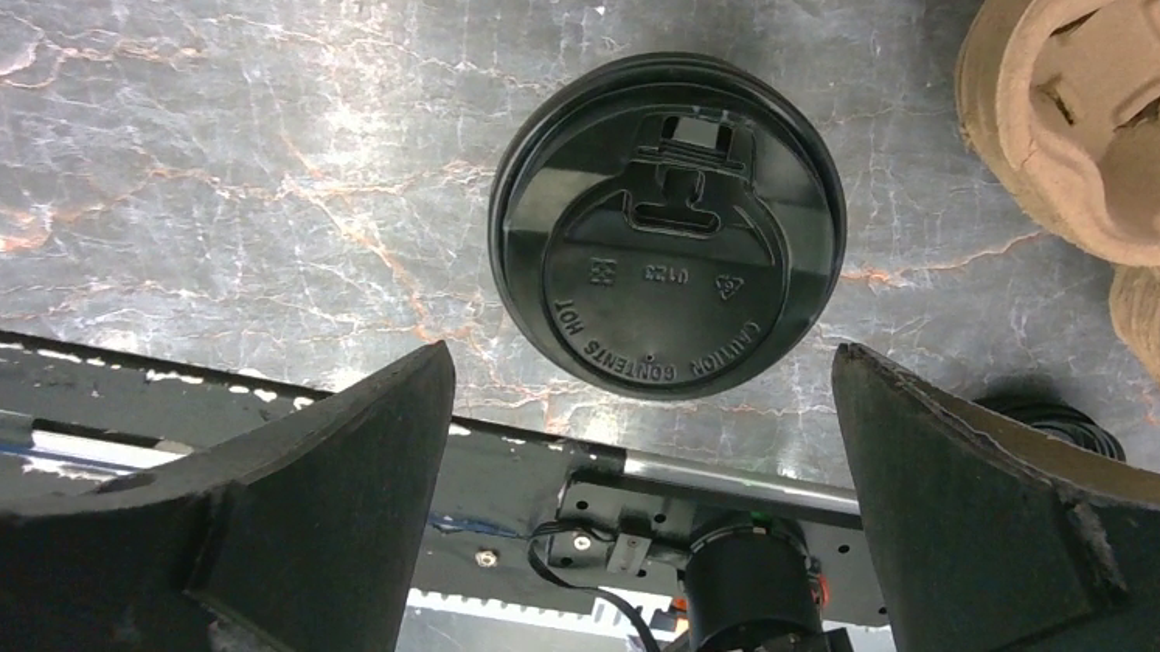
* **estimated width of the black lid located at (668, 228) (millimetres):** 86
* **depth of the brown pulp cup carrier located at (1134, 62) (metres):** 0.229
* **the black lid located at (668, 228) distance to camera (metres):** 0.156
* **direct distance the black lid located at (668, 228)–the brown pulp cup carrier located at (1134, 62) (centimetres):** 18.9
